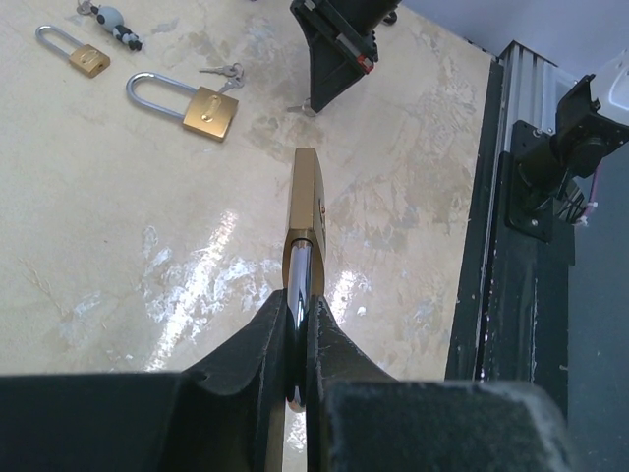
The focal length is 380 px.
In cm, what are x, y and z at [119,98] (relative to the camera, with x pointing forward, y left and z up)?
(40.5, 21.5, 14.9)

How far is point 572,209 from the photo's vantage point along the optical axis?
1.796ft

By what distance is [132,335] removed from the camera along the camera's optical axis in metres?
0.32

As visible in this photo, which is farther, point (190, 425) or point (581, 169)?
point (581, 169)

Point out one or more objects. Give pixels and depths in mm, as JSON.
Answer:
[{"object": "padlock", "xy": [304, 211], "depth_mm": 144}]

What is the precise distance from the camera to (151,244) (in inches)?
14.08

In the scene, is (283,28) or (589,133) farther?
(283,28)

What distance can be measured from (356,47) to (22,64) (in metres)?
0.34

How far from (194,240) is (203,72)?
21.5 cm

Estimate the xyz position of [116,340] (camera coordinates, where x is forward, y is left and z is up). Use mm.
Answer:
(319, 171, -85)

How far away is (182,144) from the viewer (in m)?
0.41

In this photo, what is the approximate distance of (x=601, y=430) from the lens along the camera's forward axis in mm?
426

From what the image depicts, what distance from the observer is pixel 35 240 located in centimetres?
32.8

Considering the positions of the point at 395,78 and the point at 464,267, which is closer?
the point at 464,267

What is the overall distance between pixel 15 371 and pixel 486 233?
1.662 feet

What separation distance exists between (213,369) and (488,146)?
581mm

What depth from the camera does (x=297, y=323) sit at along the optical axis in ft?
0.40

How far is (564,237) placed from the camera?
0.53 metres
